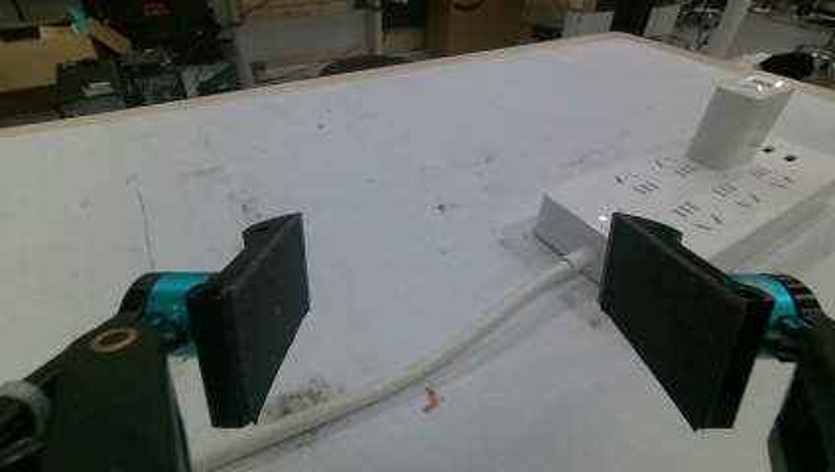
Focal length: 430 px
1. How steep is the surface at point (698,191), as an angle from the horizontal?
0°.
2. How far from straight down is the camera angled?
51°.
